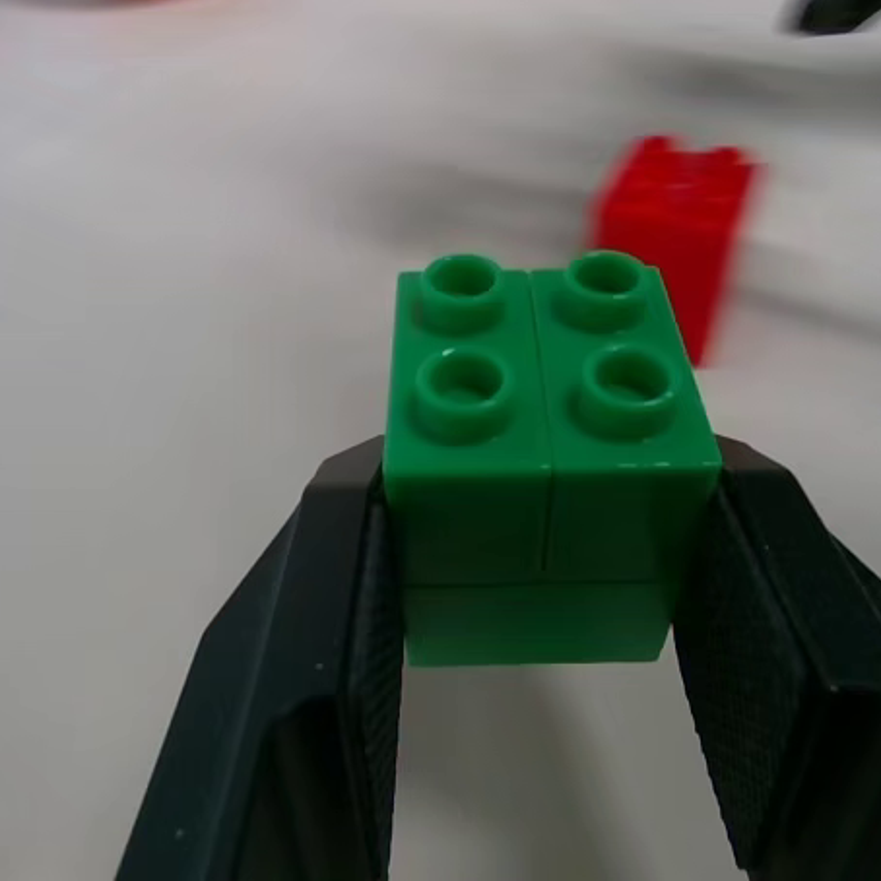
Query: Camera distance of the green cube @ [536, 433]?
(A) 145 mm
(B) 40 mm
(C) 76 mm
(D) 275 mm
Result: (C) 76 mm
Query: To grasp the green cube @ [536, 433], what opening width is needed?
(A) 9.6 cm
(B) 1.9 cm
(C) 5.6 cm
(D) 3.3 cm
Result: (D) 3.3 cm
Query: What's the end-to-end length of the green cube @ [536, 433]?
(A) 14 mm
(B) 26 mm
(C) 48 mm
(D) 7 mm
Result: (C) 48 mm
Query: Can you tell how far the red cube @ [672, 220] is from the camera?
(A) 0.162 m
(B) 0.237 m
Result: (A) 0.162 m
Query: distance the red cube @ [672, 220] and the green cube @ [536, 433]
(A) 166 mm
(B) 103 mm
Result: (B) 103 mm
